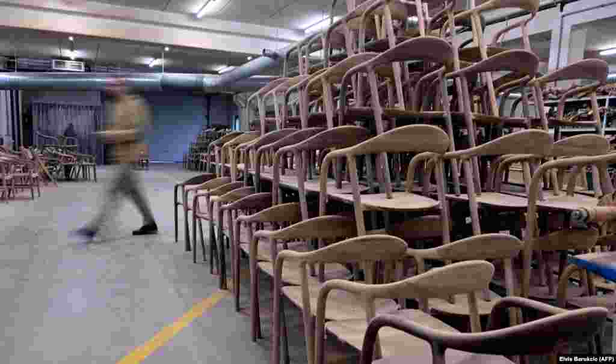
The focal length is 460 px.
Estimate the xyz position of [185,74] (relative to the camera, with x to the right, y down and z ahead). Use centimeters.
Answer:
(-292, -256, 1102)

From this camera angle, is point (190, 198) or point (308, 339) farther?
point (190, 198)

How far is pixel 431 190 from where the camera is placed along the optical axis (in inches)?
93.8

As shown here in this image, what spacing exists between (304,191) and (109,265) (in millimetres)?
2350

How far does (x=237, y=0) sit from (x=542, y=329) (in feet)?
30.4

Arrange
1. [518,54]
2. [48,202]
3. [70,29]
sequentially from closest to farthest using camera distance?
[518,54] < [48,202] < [70,29]

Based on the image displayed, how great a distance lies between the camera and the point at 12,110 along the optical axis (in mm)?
13586

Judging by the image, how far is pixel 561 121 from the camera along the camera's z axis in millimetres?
2705

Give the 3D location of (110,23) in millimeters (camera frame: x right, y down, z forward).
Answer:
(-3998, -3207, 9352)

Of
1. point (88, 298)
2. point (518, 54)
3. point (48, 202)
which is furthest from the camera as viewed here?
point (48, 202)

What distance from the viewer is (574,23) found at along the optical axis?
6.76 m

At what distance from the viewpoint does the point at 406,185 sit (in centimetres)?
222

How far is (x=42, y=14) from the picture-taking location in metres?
8.73

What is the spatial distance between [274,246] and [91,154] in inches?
666

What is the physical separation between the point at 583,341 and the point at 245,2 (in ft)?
30.6

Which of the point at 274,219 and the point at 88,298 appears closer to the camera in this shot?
the point at 274,219

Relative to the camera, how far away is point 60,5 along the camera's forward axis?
883 centimetres

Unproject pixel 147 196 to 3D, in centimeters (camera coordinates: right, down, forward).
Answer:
(-290, 25, 834)

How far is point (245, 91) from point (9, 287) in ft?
26.5

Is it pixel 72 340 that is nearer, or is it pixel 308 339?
pixel 308 339

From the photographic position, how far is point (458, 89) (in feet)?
8.08

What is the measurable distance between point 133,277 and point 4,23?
294 inches

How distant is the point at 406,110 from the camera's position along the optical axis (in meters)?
2.49
